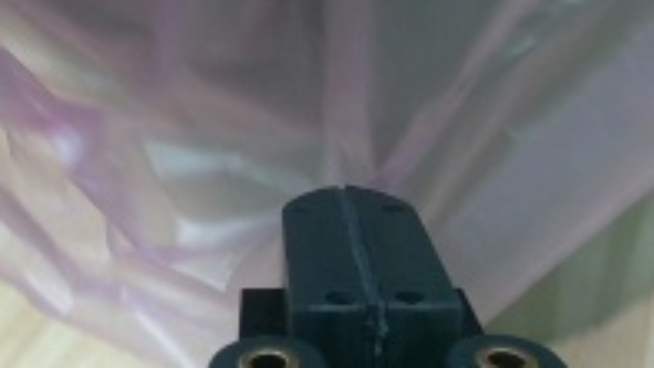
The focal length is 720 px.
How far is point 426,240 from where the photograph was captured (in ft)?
0.350

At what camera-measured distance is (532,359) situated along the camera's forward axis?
0.078 m

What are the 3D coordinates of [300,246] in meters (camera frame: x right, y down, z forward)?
(-0.004, 0.009, 0.103)

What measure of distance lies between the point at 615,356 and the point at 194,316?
115 mm

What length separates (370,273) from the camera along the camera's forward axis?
94 millimetres

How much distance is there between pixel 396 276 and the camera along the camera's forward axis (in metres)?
0.093

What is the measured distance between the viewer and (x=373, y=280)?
0.302 feet

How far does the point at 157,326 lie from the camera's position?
0.213 metres

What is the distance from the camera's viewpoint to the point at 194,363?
0.209 metres

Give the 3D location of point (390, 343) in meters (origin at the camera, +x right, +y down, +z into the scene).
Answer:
(0.008, 0.019, 0.086)

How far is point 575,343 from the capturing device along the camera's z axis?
0.613 ft

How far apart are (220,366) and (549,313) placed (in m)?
0.139

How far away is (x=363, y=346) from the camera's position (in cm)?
8.6

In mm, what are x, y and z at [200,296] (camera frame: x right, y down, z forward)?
(-37, 33, 206)
